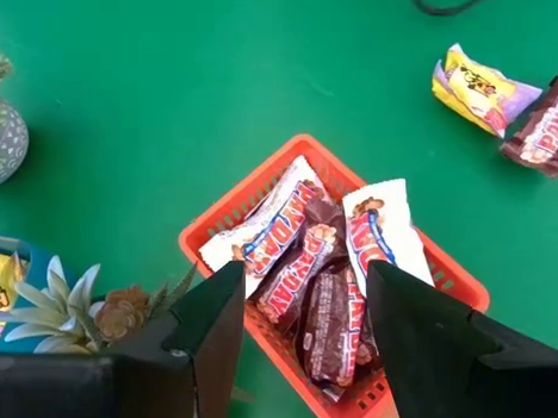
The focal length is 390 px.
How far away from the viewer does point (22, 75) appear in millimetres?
392

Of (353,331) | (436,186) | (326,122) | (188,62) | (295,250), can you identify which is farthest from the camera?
(188,62)

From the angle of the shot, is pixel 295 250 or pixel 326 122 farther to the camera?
pixel 326 122

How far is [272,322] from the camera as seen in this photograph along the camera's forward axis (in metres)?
0.255

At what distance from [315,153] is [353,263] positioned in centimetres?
8.0

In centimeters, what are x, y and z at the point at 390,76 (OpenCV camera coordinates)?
(9.7, -11.5, 34.3)

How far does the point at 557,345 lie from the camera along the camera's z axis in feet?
0.841

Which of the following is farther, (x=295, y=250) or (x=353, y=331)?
(x=295, y=250)

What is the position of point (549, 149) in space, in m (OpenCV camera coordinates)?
(0.186, -0.041, 0.277)

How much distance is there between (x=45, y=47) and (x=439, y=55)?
0.399 m

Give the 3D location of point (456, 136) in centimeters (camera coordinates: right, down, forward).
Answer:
(14.1, -5.8, 31.7)

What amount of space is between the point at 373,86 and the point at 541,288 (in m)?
0.200

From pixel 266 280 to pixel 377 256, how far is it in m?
0.076

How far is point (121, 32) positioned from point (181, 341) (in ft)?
1.385

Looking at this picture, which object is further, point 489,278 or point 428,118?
point 428,118

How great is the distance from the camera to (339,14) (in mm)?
374

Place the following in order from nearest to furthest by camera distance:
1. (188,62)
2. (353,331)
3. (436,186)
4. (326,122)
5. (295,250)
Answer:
(353,331) < (295,250) < (436,186) < (326,122) < (188,62)

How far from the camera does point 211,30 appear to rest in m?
0.385

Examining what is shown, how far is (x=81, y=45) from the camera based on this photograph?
1.303ft

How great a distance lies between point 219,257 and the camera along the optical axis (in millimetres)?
241

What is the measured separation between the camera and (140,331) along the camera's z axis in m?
0.066

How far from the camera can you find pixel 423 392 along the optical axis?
0.242 feet

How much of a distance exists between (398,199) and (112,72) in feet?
1.025
